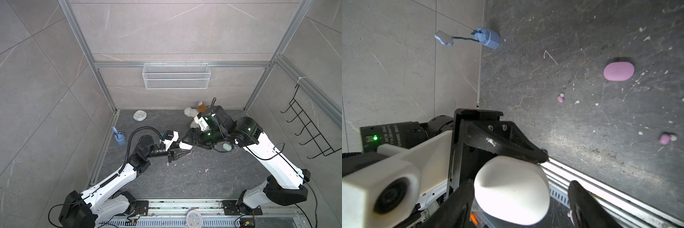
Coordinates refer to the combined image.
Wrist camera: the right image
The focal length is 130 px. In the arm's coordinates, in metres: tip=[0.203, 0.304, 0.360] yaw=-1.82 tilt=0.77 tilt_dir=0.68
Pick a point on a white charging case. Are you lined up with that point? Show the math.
White charging case: at (512, 190)
Spot straight below the gripper: (522, 184)
Offset right in the picture ≈ -0.007 m
Offset up in the picture ≈ -0.005 m
Picture right, in the arm's axes = (cos(yaw), sin(yaw)) = (cos(-1.82), sin(-1.82)) = (-0.247, -0.969)
Picture up, in the arm's axes = (-sin(yaw), cos(yaw)) = (0.969, -0.247)
Move = offset right × picture right + offset up × picture up = -0.007 × (-0.247, -0.969) + (-0.005) × (0.969, -0.247) = (-0.003, 0.008) m
Goal = tip + move = (0.203, 0.304) + (-0.003, 0.008) = (0.200, 0.312) m
Distance to move = √((-0.003)² + 0.008²) = 0.009 m
Lined up (within 0.02 m)? 0.009 < 0.02, so yes
